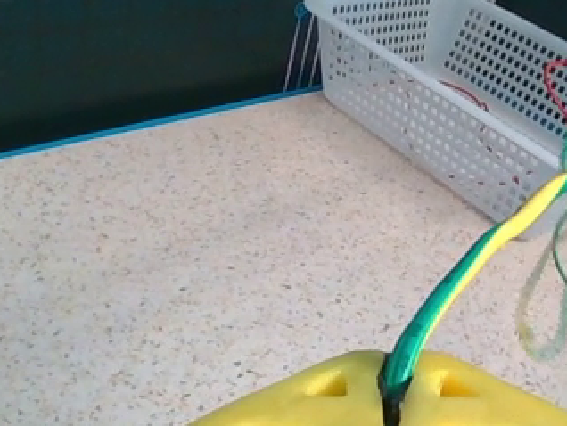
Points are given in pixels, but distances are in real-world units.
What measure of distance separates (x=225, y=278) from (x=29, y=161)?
0.612 feet

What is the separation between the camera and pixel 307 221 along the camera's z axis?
0.563m

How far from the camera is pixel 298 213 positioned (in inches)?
22.40

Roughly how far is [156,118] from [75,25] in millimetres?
131

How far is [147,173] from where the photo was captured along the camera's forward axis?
57.4 centimetres

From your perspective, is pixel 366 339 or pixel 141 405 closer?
pixel 141 405

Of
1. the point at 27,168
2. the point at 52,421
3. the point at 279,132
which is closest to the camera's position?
the point at 52,421

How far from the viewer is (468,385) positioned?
0.080 meters

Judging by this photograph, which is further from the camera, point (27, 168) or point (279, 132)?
point (279, 132)

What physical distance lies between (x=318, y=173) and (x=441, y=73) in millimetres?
299

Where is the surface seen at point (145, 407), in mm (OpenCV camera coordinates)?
(-73, 105, 406)

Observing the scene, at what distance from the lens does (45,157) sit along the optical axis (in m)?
0.567

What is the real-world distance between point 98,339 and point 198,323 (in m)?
0.060

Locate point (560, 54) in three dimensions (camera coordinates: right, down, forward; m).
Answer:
(0.307, -0.175, 0.725)

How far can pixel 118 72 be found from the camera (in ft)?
2.000

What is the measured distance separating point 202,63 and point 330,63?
12.5 centimetres

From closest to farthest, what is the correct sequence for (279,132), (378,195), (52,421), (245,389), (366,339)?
1. (52,421)
2. (245,389)
3. (366,339)
4. (378,195)
5. (279,132)

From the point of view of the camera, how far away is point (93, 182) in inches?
21.79

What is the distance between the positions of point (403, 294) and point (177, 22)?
1.013 feet

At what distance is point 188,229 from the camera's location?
0.530 m

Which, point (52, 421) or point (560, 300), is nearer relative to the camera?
point (52, 421)

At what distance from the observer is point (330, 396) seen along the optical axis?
8.2 cm

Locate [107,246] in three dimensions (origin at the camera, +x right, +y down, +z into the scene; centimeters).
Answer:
(-11.8, 2.2, 50.2)
